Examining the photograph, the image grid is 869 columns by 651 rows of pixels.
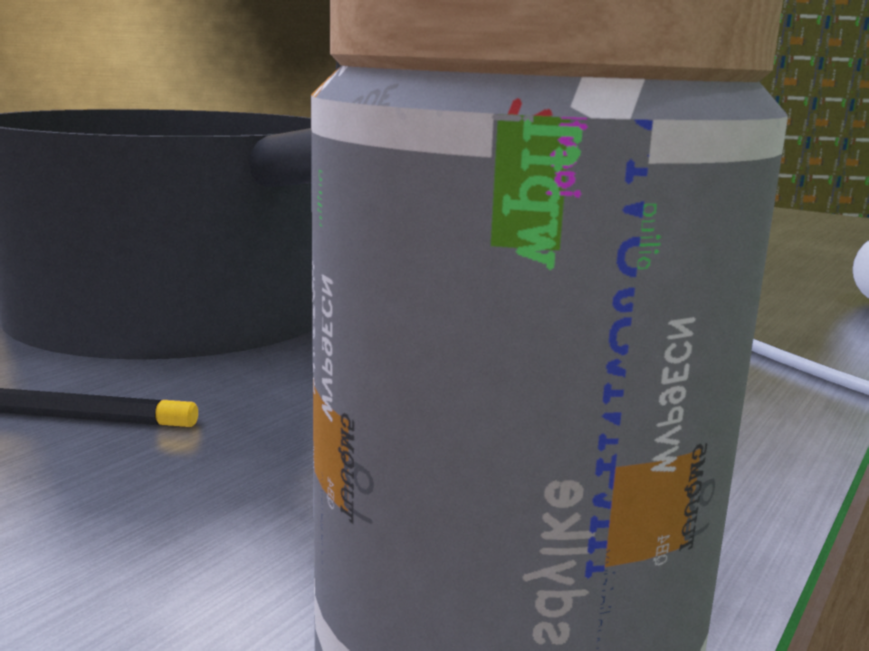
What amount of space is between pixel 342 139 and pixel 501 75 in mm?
28

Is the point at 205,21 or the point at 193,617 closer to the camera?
the point at 193,617

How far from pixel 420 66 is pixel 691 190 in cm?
4.3

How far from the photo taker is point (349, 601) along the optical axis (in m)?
0.155

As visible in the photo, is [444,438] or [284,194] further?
[284,194]

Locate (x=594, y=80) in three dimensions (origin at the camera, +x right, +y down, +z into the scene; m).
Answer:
(0.022, -0.034, 0.119)

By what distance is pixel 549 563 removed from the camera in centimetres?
13.6

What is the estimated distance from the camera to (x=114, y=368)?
14.18 inches

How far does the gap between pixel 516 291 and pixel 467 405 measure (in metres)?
0.020

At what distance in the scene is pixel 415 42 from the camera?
0.123 m

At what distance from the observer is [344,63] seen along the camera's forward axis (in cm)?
14.2

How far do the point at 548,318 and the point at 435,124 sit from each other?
3.2cm

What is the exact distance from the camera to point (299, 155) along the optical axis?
0.340 m

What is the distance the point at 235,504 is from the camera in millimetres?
255

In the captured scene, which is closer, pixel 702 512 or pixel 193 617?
pixel 702 512

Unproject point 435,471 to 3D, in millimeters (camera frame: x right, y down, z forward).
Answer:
(0, 23, 135)

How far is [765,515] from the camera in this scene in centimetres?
26.1
